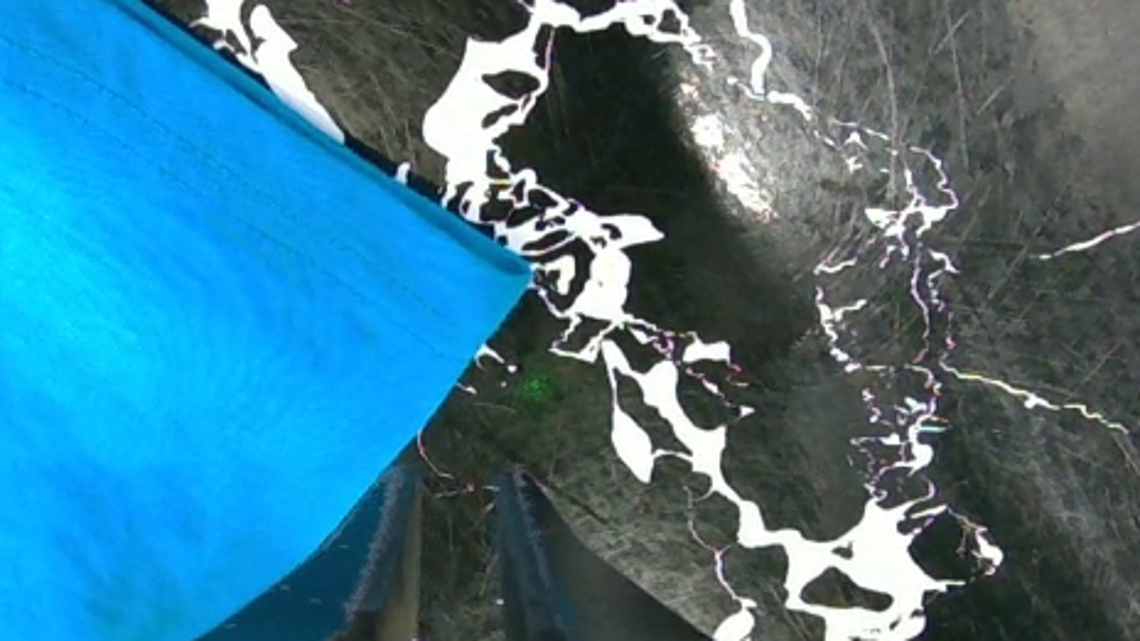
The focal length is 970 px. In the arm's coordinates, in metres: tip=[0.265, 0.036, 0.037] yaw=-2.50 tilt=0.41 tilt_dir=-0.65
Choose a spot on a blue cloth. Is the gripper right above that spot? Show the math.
Blue cloth: at (55, 335)
Where the gripper would land: (477, 400)
Offset right in the image ≈ -0.078 m
Offset up in the image ≈ 0.011 m
Image right, in the arm's axes = (cos(yaw), sin(yaw)) = (cos(-2.50), sin(-2.50)) = (-0.801, -0.598)
Image up, in the arm's axes = (-sin(yaw), cos(yaw)) = (0.598, -0.801)
Move = offset right × image right + offset up × image up = -0.078 × (-0.801, -0.598) + 0.011 × (0.598, -0.801) = (0.069, 0.038) m
New position = tip + move = (0.265, 0.036) + (0.069, 0.038) = (0.334, 0.074) m
Length of the move = √(0.069² + 0.038²) = 0.079 m
Lined up (within 0.02 m)? 0.079 ≥ 0.02, so no
